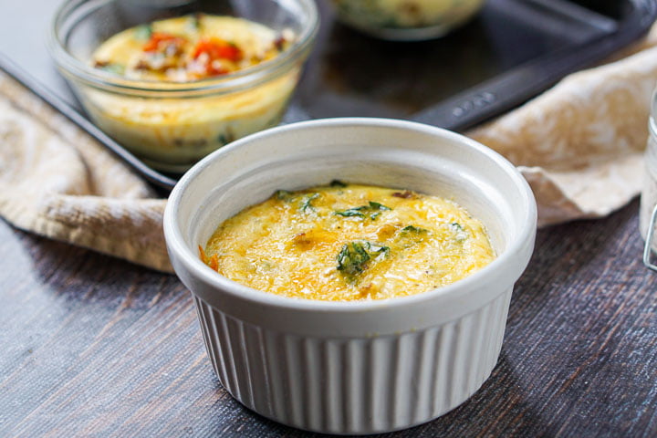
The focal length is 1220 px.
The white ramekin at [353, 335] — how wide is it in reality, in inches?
It measures about 3.4 in.
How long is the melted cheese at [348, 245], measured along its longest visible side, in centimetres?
About 7.8 cm, I think.
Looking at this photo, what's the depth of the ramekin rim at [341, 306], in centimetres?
The depth is 29.0 cm.
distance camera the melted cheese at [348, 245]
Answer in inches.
The melted cheese at [348, 245] sits about 12.8 in away.
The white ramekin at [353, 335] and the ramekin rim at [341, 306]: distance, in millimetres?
roughly 9 mm
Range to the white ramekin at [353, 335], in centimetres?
I'd estimate 29.4 cm.
